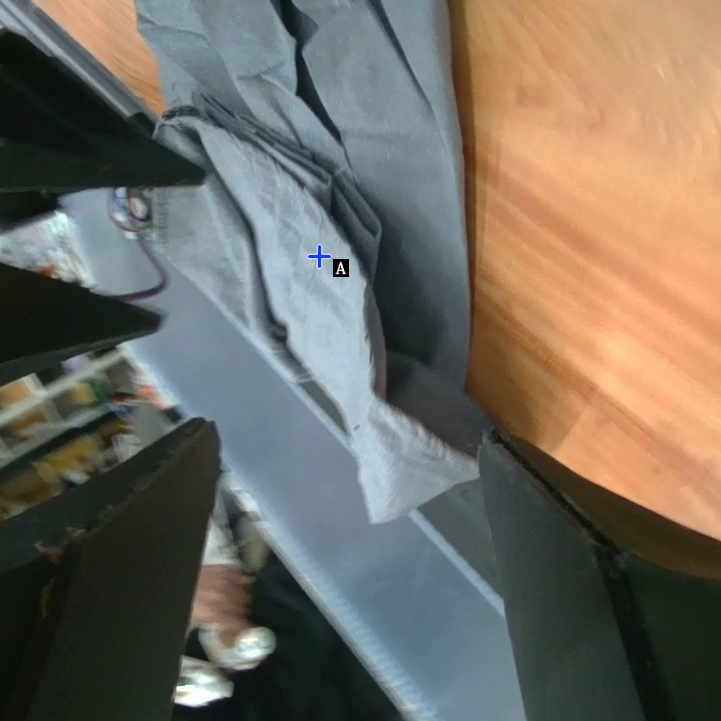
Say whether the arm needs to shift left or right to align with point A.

Measured against the claw, point A lies left.

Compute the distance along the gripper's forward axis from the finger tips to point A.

To be level with point A, the gripper must still advance 16.6 cm.

